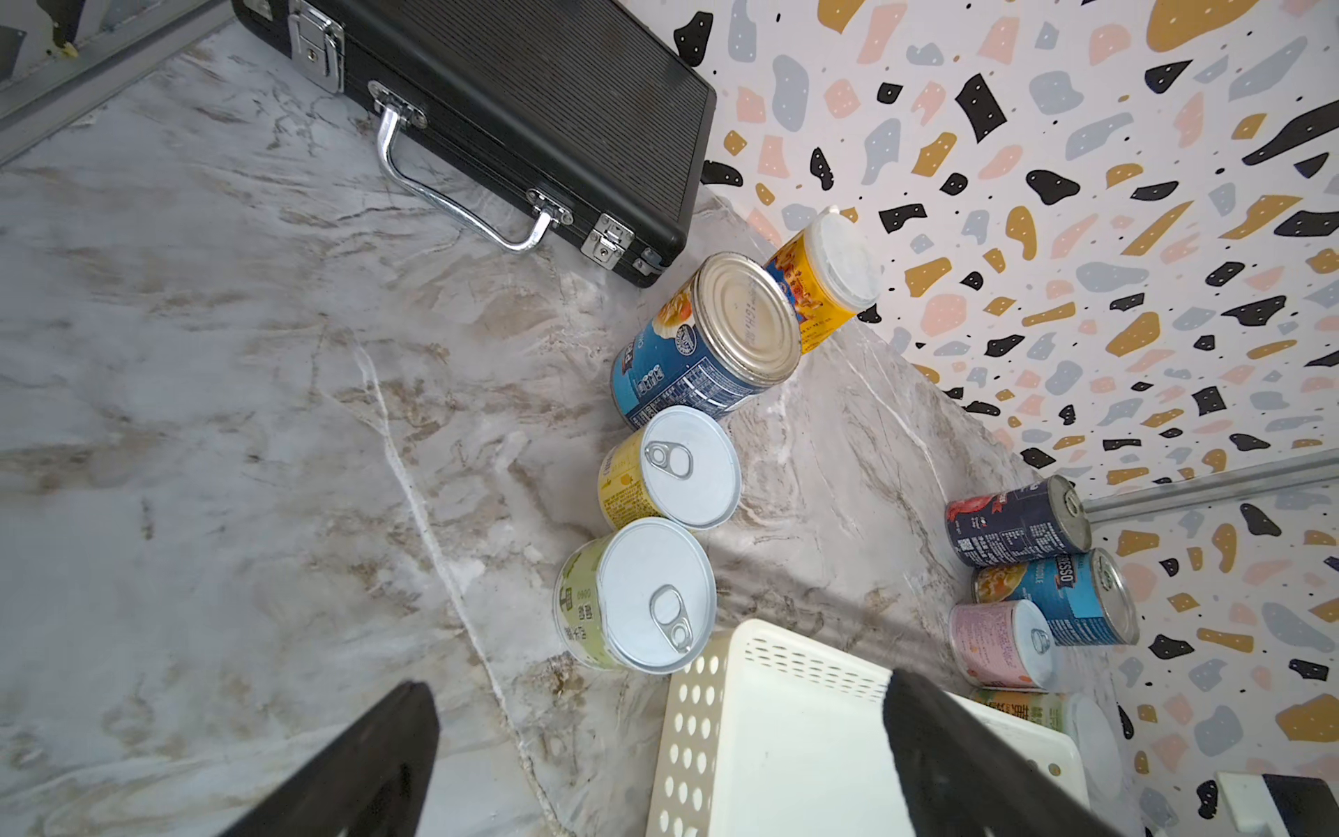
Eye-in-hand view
Does a 2.6 inches opening suffice to grasp the pink can across its width?

no

For this image, determine the depth of the pink can.

17.2 inches

In this picture, how far from the camera is the basket?

12.6 inches

